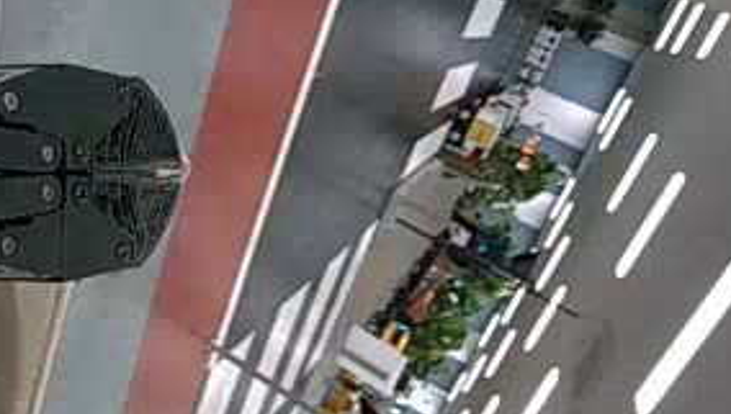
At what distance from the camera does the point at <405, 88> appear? 5.13 metres
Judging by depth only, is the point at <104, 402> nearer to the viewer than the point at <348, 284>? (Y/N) Y
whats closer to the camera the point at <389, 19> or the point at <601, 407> the point at <389, 19>
